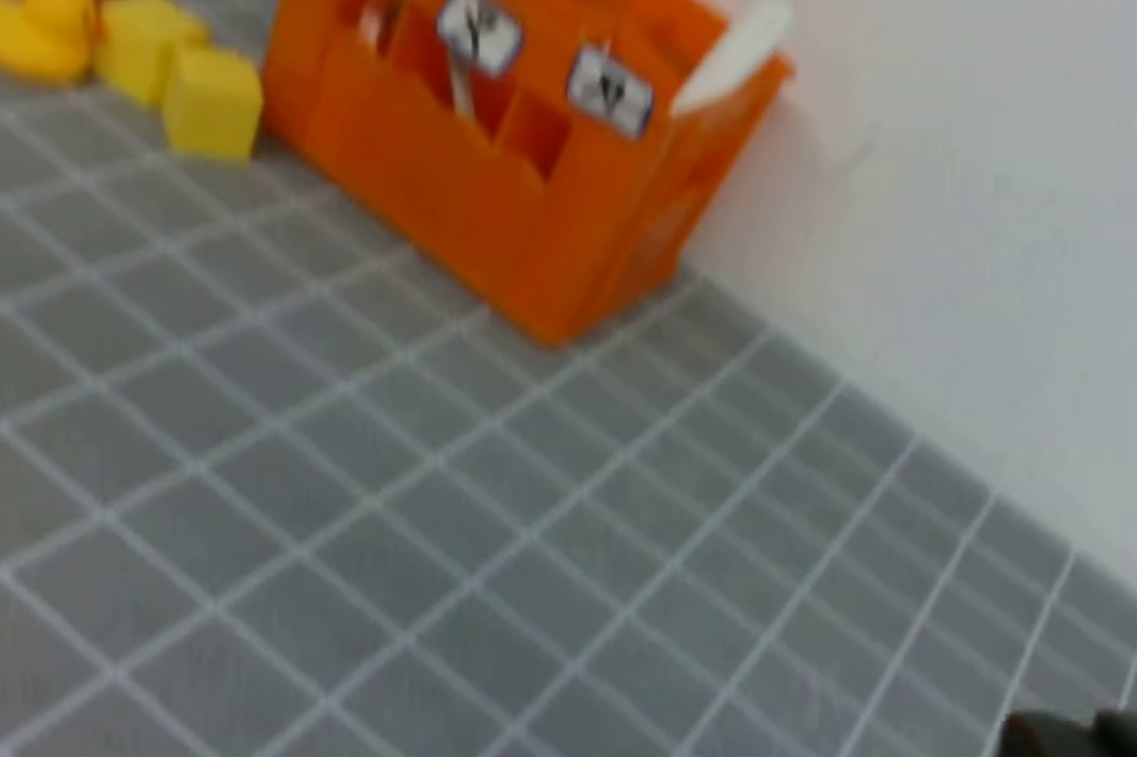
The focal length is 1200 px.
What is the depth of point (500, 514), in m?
0.465
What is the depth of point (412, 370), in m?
0.504
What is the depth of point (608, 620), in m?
0.451
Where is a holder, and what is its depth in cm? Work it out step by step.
Position in the image: (508, 150)
Endpoints: (306, 157), (736, 157)
Span in the image = 736 - 306 = 430 px
Actual span ≈ 20.4 cm
Depth = focal length * actual span / span in the image = 1200 * 20.4 / 430 = 56.9 cm
